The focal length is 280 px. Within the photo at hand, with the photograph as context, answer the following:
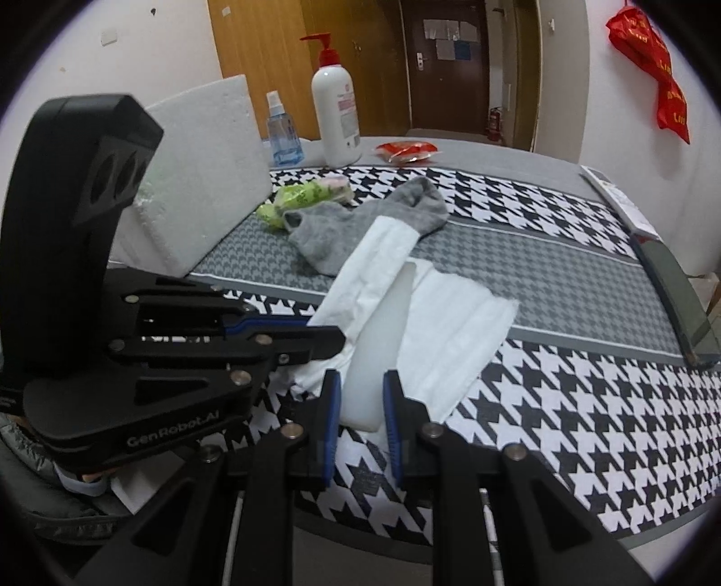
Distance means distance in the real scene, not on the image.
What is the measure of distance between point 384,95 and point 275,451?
277.6cm

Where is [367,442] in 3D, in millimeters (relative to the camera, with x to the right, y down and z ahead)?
(3, 64, 118)

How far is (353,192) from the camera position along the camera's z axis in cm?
28.6

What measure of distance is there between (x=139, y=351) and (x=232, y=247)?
0.626 ft

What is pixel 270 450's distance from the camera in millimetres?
69

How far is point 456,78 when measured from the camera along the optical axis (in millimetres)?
2413

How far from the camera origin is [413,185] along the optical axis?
22.2 centimetres

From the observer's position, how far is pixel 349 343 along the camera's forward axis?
0.15 meters

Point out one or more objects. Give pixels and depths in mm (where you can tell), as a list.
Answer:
- sock [361,226]
- blue spray bottle [282,133]: 355 mm
- pump bottle [336,117]: 289 mm
- dark phone-like slab [676,289]
- red snack packet [408,151]: 309 mm
- white foam block [198,180]: 206 mm

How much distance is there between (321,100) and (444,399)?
0.34 metres

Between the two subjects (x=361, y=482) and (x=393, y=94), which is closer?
(x=361, y=482)

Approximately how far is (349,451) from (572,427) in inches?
4.58

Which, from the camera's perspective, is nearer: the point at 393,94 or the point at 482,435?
the point at 482,435

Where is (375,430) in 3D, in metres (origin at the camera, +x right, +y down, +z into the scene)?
(0.007, 0.059, 0.122)

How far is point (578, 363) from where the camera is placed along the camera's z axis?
12.4 cm

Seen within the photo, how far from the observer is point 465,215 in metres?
0.23

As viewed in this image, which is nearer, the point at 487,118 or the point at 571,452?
the point at 571,452

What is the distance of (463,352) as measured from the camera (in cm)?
14.2
